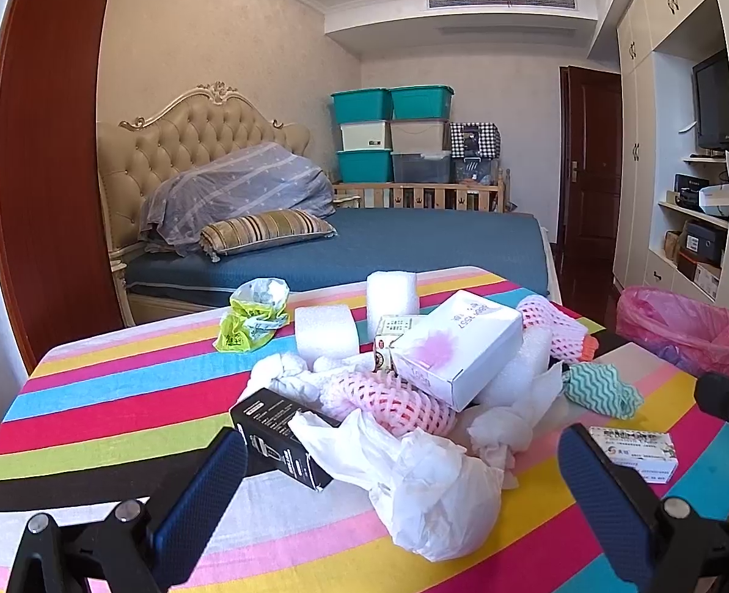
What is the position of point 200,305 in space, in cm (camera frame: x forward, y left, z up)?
(148.8, 69.4, -3.0)

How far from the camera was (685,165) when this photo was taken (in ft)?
4.94

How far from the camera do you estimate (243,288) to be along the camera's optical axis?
45.0 cm

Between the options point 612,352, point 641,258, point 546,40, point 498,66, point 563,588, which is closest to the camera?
point 563,588

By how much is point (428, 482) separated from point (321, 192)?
2405mm

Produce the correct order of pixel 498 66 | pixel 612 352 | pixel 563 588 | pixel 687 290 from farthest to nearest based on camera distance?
pixel 498 66
pixel 687 290
pixel 612 352
pixel 563 588

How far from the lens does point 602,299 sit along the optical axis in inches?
98.04

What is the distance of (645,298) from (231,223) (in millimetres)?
1486

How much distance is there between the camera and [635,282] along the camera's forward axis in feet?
6.68

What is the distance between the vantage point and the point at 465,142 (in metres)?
3.16

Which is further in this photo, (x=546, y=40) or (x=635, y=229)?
(x=546, y=40)

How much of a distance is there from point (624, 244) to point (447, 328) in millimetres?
2842

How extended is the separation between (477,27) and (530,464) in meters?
4.20

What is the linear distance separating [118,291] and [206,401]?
156.1cm

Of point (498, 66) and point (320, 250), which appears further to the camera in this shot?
point (498, 66)

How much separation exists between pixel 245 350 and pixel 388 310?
6.92 inches

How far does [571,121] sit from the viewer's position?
3.17 m

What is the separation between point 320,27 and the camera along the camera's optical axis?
323.3 centimetres

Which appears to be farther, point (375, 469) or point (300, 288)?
point (300, 288)

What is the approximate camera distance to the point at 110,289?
708mm

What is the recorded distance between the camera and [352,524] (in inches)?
8.13

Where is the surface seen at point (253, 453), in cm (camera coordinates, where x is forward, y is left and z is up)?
(27.0, 9.0, -12.1)

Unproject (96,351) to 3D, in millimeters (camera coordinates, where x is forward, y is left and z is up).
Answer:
(451, 402, -71)
